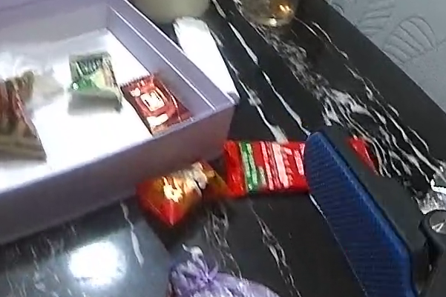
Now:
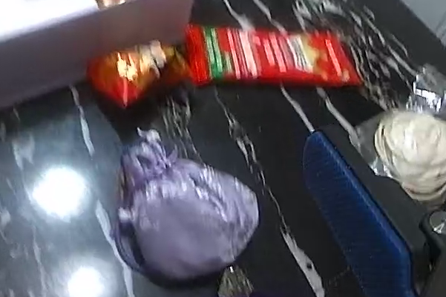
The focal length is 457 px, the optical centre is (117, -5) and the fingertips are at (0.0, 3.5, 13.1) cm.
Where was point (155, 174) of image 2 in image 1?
[198, 287]
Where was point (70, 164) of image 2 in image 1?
[122, 274]
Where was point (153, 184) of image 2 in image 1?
[196, 296]
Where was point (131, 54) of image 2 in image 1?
[176, 178]
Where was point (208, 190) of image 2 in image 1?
out of view
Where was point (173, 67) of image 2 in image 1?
[213, 186]
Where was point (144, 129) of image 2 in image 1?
[188, 245]
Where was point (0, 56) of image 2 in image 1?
[59, 183]
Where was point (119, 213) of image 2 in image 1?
out of view
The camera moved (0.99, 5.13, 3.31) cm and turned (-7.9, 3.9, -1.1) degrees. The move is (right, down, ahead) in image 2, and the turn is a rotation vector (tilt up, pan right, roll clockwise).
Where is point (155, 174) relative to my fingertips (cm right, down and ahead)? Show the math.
Same point in image 1: (198, 287)
Lens distortion: too large to triangulate
Depth by eye ≈ 22.3 cm
Right of the camera ≈ 2.0 cm
Down from the camera ≈ 9.3 cm
From the fingertips = (right, down, depth) − fingertips = (2.0, 9.3, 22.3) − (0.0, 3.5, 13.1) = (2.0, 5.8, 9.2) cm
Would closing now pinch that exact spot? no
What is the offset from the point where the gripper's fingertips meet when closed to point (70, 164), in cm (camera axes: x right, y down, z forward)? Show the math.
Same point in image 1: (122, 274)
Lens distortion: too large to triangulate
Depth by eye ≈ 26.3 cm
Right of the camera ≈ -2.9 cm
Down from the camera ≈ 10.3 cm
From the fingertips = (right, down, depth) − fingertips = (-2.9, 10.3, 26.3) − (0.0, 3.5, 13.1) = (-2.9, 6.8, 13.2) cm
Would closing now pinch that exact spot? no
